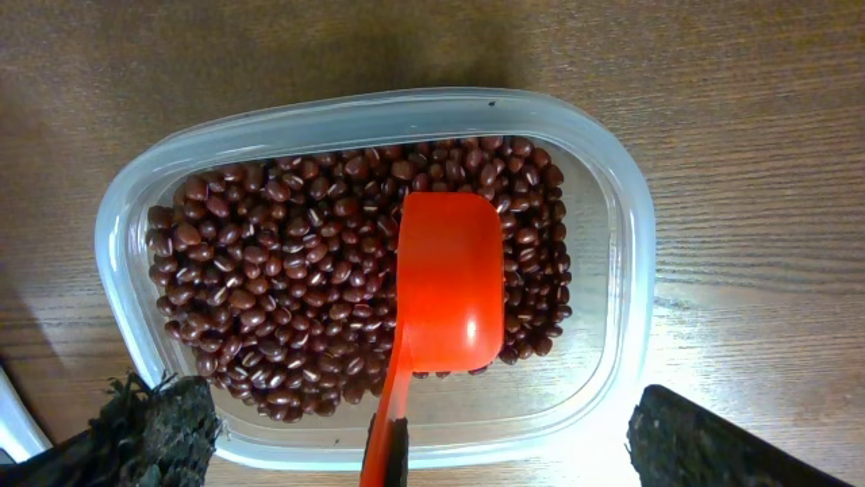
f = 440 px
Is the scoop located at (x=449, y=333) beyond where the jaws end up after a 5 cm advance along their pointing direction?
no
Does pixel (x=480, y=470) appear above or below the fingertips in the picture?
below
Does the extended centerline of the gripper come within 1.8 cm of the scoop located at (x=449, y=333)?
yes
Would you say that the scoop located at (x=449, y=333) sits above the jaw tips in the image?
yes
